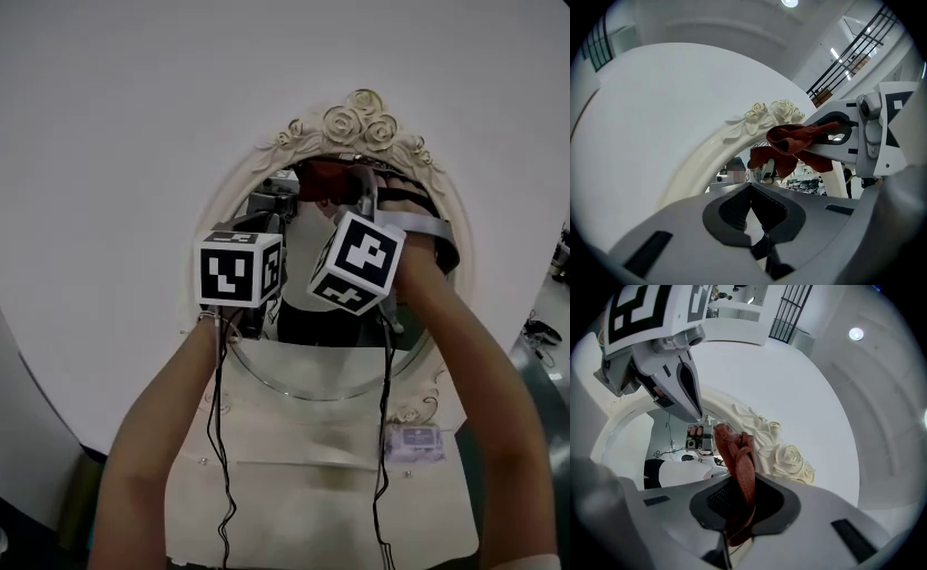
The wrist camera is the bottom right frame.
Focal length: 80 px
the surface at (801, 471) distance to camera (m)	0.110
the surface at (741, 406) vs the surface at (777, 447) nearer	surface at (777, 447)
the surface at (739, 415) range from camera (m)	0.161
range to the surface at (771, 463) (m)	0.126
